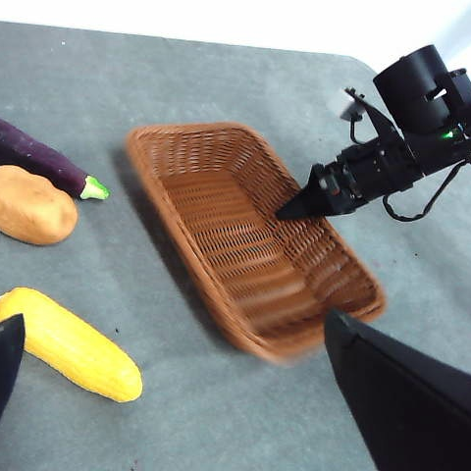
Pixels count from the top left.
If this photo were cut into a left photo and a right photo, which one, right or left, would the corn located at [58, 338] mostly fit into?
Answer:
Left
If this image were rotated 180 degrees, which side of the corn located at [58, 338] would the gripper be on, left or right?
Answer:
Left
